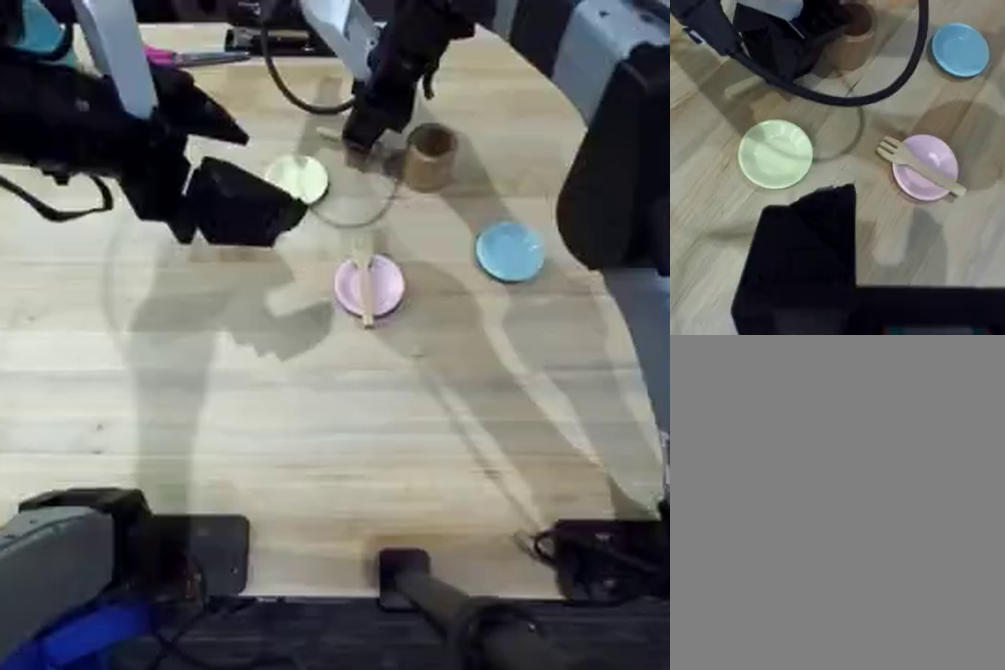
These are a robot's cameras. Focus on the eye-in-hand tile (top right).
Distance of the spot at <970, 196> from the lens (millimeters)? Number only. 397
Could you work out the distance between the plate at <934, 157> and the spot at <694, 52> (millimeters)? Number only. 309
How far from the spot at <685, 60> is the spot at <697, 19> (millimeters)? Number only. 198
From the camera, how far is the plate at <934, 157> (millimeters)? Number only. 398
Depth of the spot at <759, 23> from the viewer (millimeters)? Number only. 297
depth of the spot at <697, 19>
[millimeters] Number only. 229
